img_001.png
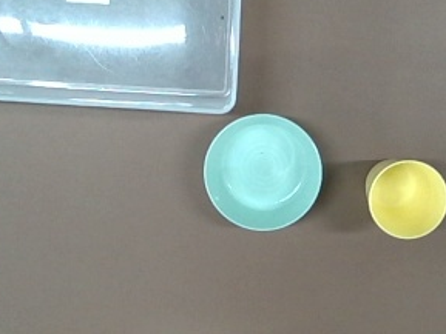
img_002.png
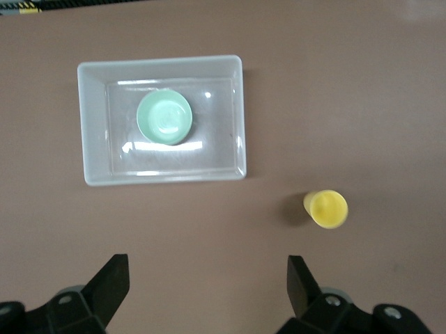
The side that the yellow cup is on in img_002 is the right.
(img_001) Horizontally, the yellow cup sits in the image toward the right.
